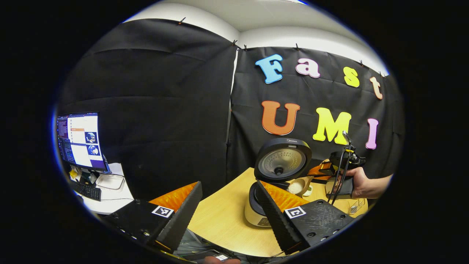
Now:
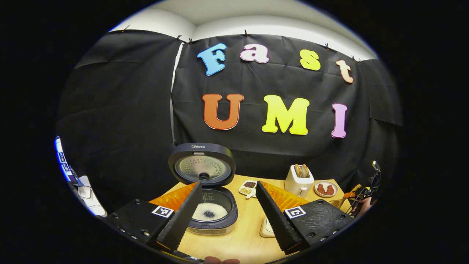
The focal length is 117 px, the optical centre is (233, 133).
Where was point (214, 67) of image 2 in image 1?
[272, 76]
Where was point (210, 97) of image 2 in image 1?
[270, 104]
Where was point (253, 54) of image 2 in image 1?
[306, 68]
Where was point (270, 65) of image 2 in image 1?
[321, 80]
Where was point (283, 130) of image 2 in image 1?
[330, 139]
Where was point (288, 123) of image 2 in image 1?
[334, 133]
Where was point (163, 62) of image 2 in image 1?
[224, 64]
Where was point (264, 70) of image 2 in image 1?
[316, 85]
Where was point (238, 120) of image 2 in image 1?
[293, 127]
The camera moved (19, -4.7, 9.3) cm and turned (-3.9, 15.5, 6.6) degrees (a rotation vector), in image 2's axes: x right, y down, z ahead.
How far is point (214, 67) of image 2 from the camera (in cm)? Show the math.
In image 1: (272, 76)
Lens distortion: too large to triangulate
Depth by eye ≈ 78.9 cm
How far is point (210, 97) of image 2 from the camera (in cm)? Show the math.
In image 1: (270, 104)
Lens distortion: too large to triangulate
Depth by eye ≈ 84.4 cm
